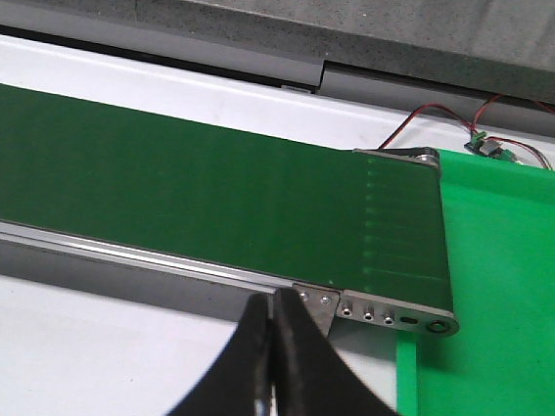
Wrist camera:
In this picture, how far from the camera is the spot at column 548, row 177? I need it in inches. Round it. Around 19 inches
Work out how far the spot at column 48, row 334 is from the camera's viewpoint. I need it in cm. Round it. Around 35 centimeters
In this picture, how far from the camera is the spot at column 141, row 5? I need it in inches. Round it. Around 21 inches
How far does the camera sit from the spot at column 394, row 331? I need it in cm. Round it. Around 39 centimeters
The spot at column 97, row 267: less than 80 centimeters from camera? Yes
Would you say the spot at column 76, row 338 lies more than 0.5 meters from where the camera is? No
